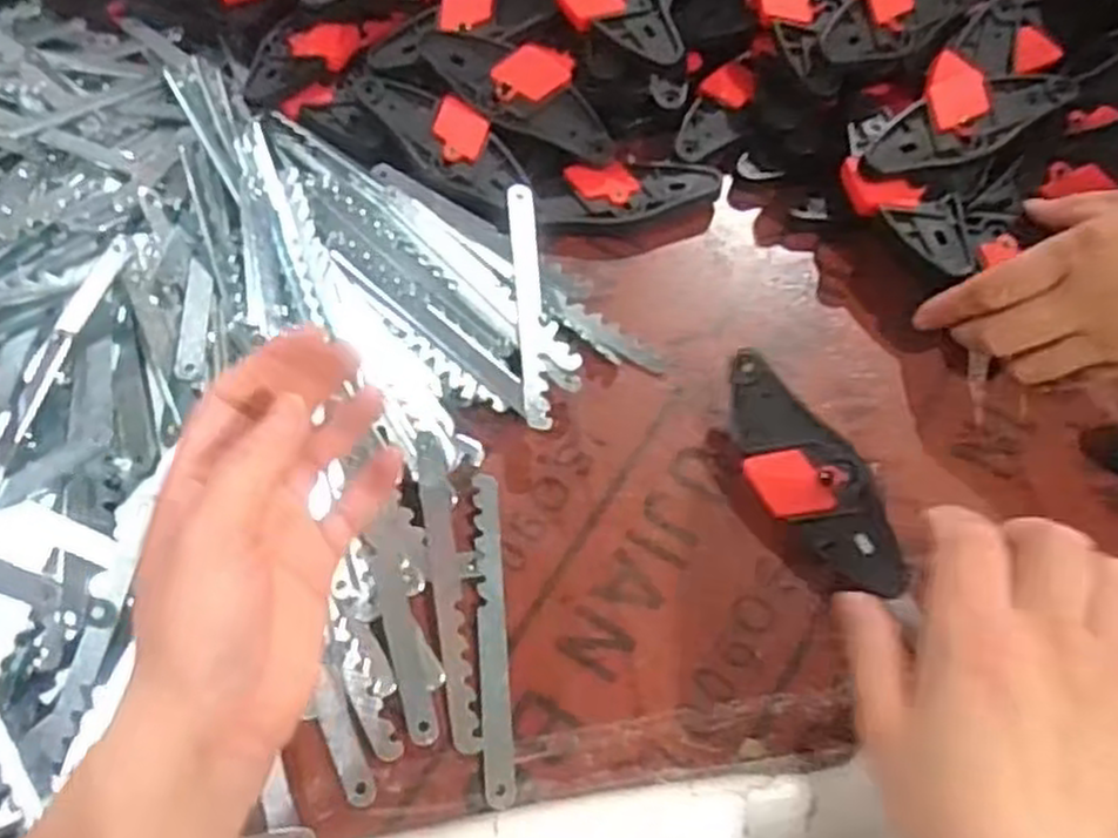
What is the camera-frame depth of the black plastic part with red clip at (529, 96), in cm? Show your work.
Edges: (421, 53), (608, 129)
True size across the line of sight ~ 11.4 cm
Size in the image = sqrt((608 - 421)**2 + (129 - 53)**2) = 202 px
Focal length ~ 910 px
Distance from the camera = focal length * true size / size in the image = 910 * 11.4 / 202 = 51.4 cm
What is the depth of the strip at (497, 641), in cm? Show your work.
Edges: (485, 473), (501, 810)
True size across the line of sight ~ 15.1 cm
Size in the image = sqrt((501 - 485)**2 + (810 - 473)**2) = 337 px
Distance from the camera = focal length * true size / size in the image = 910 * 15.1 / 337 = 40.8 cm
